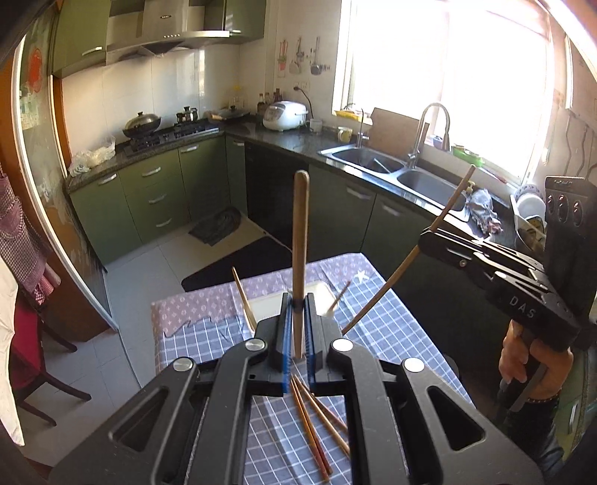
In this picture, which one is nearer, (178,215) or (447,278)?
(447,278)

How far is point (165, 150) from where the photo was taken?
1312 millimetres

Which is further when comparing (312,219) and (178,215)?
(178,215)

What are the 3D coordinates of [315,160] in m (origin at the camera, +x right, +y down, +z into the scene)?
(0.091, -0.416, 1.089)

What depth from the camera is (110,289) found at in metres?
1.279

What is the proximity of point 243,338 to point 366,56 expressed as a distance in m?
1.773

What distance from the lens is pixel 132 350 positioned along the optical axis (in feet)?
3.234

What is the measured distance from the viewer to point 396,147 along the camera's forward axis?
121.2cm

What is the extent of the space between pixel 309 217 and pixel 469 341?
1110mm

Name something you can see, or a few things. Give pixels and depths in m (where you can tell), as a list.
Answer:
- blue checked cloth (392,336): 0.469 m
- wooden chopstick (299,239)
- counter (249,132): 1.499 m
- white tray (269,302): 0.360 m

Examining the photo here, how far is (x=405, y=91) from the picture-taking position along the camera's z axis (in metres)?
1.114

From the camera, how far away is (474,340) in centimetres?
77.1

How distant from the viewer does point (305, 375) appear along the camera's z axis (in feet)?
1.304

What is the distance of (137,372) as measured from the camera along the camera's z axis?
0.896 metres

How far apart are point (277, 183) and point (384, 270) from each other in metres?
0.828

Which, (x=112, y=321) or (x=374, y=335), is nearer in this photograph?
(x=374, y=335)

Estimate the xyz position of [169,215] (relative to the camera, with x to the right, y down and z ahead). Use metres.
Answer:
(-1.015, -0.227, 1.625)

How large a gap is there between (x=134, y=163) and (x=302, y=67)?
1.432 m
